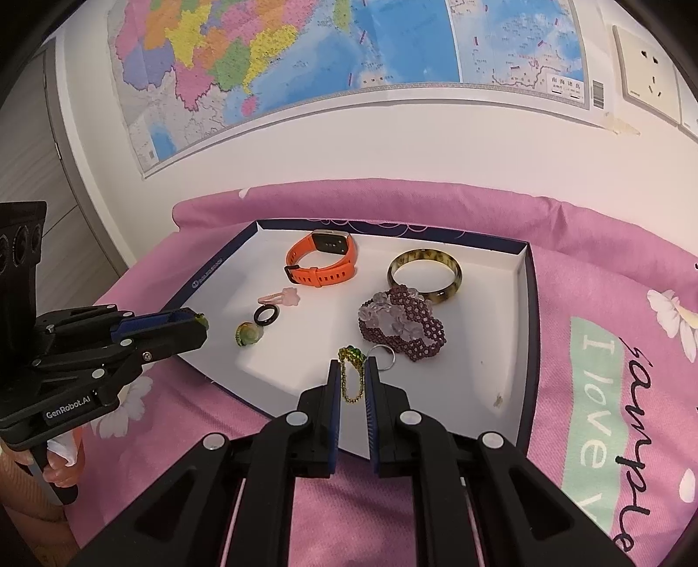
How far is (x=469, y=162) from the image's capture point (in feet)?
0.762

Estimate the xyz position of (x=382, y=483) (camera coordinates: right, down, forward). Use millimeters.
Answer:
(16, 95, 115)

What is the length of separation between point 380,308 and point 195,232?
0.399 metres

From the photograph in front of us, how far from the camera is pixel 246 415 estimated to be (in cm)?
15.8

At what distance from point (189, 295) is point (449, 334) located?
9.52 inches

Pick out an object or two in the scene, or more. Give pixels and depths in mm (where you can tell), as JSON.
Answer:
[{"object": "pink hair clip", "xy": [282, 298], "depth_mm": 227}, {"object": "black ring", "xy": [267, 315]}, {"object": "orange watch", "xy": [323, 262]}, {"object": "purple beaded bracelet", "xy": [404, 325]}, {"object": "silver ring", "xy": [384, 356]}, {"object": "tortoiseshell bangle", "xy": [425, 273]}]

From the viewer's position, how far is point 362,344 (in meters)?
0.182

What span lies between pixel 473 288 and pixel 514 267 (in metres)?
0.046

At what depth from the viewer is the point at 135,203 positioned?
651mm

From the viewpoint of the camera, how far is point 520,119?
6.77 inches

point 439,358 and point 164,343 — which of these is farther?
point 439,358

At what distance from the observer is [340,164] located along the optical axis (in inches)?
11.88

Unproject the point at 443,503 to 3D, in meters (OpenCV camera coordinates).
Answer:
(0.021, 0.046, 0.046)

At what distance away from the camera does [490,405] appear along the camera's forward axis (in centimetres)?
13.2

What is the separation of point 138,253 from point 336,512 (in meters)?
1.382

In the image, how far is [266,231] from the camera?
0.306 meters

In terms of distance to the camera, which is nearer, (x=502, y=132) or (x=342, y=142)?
(x=502, y=132)
